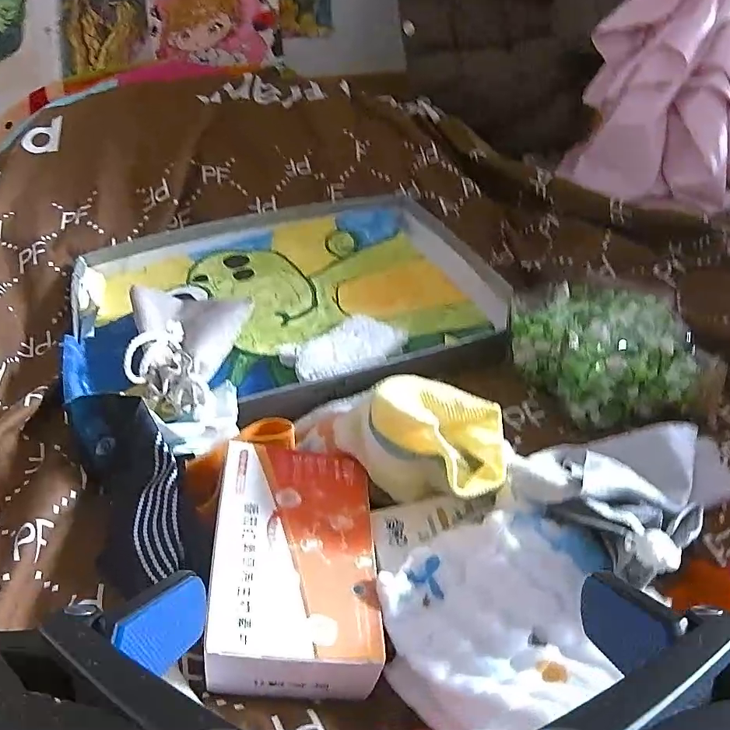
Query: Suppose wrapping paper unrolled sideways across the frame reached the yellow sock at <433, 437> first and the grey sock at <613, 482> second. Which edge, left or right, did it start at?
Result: left
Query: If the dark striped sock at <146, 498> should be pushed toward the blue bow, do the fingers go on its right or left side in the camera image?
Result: left
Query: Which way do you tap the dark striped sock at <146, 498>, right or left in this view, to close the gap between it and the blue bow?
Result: right
